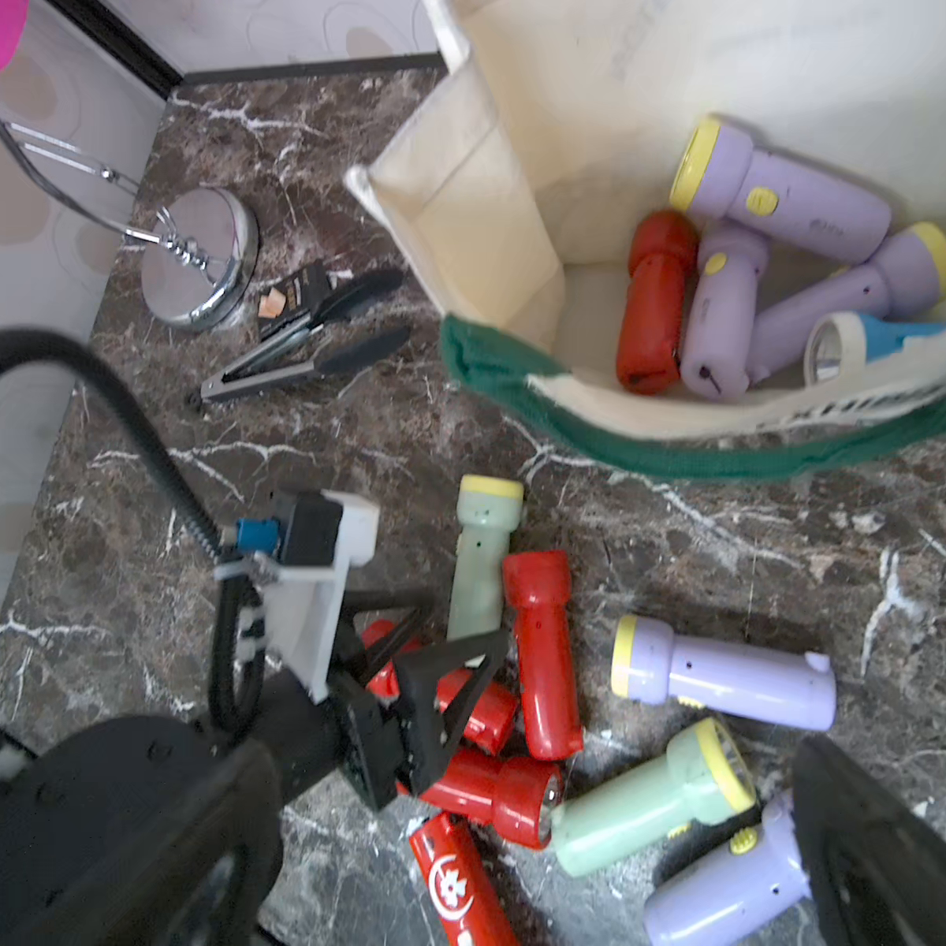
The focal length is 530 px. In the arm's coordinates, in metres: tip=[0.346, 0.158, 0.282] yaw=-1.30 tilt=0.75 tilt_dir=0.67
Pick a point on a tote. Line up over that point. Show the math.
Tote: at (474, 205)
Going straight down, the gripper lands at: (670, 652)
Error right in the image ≈ -0.061 m
Error up in the image ≈ 0.185 m
Image right, in the arm's axes = (cos(yaw), sin(yaw)) = (cos(-1.30), sin(-1.30)) = (0.267, -0.964)
Image up, in the arm's axes = (-sin(yaw), cos(yaw)) = (0.964, 0.267)
Move = error right * image right + error up * image up = -0.061 * (0.267, -0.964) + 0.185 * (0.964, 0.267) = (0.162, 0.108) m
Target = tip + move = (0.346, 0.158) + (0.162, 0.108) = (0.508, 0.266) m
Length of the move = sqrt(0.162^2 + 0.108^2) = 0.195 m
Already lined up (within 0.02 m)? 0.195 >= 0.02, so no
